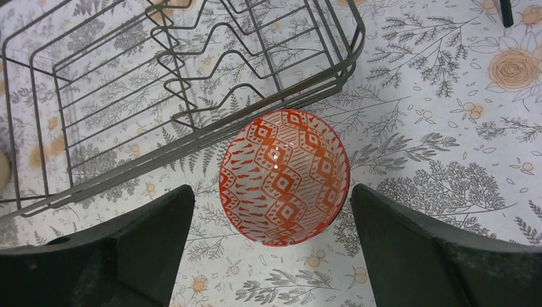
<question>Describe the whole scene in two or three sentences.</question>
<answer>A bowl with an orange-red and white geometric pattern sits on a surface covered in a floral and leafy print. A metal wire dish rack, with nothing in it, is just beyond the bowl. Two dark gripper fingers reach in from the lower corners, one on either side of the bowl.</answer>
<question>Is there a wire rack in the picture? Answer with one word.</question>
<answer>Yes</answer>
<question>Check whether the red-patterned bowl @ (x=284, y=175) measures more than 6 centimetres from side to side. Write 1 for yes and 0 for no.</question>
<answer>1</answer>
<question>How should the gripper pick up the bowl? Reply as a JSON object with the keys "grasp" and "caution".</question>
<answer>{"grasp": "Close the fingers gently on the rim, or on opposite sides of the bowl", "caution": "Avoid squeezing hard or knocking it against the wire rack"}</answer>
